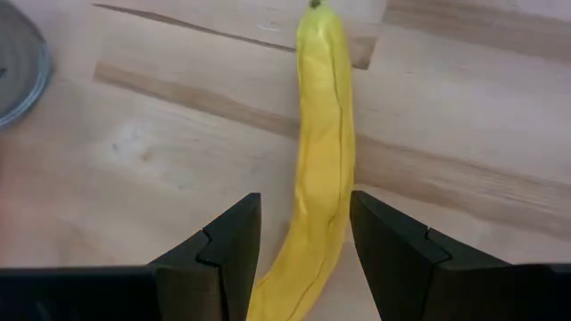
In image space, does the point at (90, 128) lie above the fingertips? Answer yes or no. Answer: Yes
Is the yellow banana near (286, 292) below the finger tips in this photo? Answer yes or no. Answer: Yes
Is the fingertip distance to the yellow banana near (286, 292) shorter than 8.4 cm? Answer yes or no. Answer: Yes
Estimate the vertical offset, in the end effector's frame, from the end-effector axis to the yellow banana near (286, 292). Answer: Down by 5.4 cm
